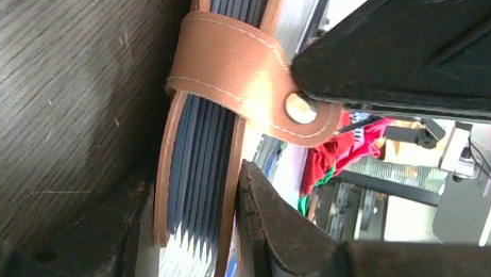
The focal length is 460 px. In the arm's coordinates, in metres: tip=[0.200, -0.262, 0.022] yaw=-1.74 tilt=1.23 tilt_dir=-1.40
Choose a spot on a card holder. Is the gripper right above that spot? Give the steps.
Card holder: pixel (231, 62)
Going straight down, the gripper lands at: (148, 154)
Offset right in the image ≈ -0.005 m, ignoring height (the point only appears right of the landing spot because of the viewpoint)
Offset up in the image ≈ 0.042 m
Image right, in the arm's axes = (cos(yaw), sin(yaw)) = (cos(-1.74), sin(-1.74)) = (-0.168, -0.986)
Image up, in the arm's axes = (-sin(yaw), cos(yaw)) = (0.986, -0.168)
Move = offset right * image right + offset up * image up = -0.005 * (-0.168, -0.986) + 0.042 * (0.986, -0.168) = (0.042, -0.002) m
Goal = tip + move = (0.200, -0.262) + (0.042, -0.002) = (0.242, -0.264) m
Length of the move = sqrt(0.042^2 + (-0.002)^2) = 0.042 m
Lined up (within 0.02 m)? 0.042 >= 0.02, so no
